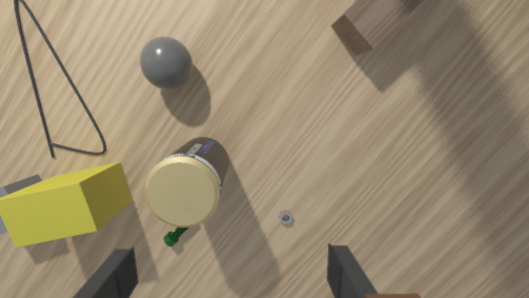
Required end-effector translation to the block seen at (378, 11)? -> The move is 5.5 inches to the right, 6.2 inches up and 7.4 inches forward.
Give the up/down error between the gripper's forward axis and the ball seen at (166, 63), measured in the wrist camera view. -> Should be 4.1 inches up.
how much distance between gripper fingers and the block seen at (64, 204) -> The fingertips are 9.1 inches from the block seen at (64, 204).
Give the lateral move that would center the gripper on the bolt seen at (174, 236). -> Maybe 3.7 inches to the left.
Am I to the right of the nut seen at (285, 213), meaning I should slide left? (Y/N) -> N
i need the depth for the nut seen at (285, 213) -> It's about 13.7 inches away.
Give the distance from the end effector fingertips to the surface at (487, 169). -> 15.9 inches in a straight line.
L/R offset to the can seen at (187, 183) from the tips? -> Close to 1.8 inches to the left.
